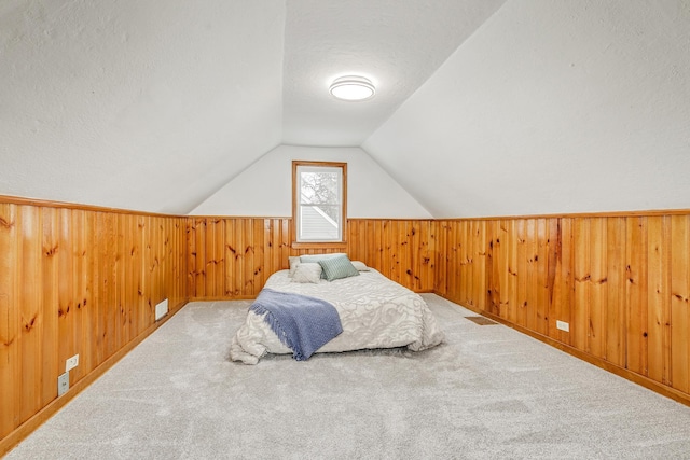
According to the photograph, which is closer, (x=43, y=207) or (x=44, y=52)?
(x=44, y=52)

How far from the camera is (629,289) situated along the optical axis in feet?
7.29

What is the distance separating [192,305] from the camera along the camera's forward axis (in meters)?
4.12

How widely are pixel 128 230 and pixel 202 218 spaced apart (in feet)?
5.35

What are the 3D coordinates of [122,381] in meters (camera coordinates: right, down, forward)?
(-1.42, 0.97, 2.14)

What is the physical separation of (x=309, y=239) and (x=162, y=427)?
3.11 metres

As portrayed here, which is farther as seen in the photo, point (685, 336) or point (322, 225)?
point (322, 225)

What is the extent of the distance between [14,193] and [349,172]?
11.7 ft

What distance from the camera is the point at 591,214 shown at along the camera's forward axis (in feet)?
8.04

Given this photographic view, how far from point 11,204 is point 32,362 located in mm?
782

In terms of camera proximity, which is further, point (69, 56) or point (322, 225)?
point (322, 225)

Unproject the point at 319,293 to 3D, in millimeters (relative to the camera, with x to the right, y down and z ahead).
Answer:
(-228, 571, 3002)

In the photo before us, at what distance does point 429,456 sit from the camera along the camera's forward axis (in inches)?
57.2

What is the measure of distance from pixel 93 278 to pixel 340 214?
301 cm

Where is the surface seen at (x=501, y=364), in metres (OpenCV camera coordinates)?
(1.12, 0.96, 2.39)

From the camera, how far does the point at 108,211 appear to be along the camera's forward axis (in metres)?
2.37

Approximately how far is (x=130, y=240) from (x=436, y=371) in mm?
2577

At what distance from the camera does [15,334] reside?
60.9 inches

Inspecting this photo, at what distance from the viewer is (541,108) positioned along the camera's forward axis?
1952mm

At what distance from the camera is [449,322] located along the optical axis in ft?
11.2

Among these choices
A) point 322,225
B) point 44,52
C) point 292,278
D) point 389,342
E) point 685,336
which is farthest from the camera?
point 322,225

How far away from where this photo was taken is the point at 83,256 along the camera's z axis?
2.09m

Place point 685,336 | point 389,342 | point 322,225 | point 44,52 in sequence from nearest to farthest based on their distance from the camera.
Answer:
1. point 44,52
2. point 685,336
3. point 389,342
4. point 322,225
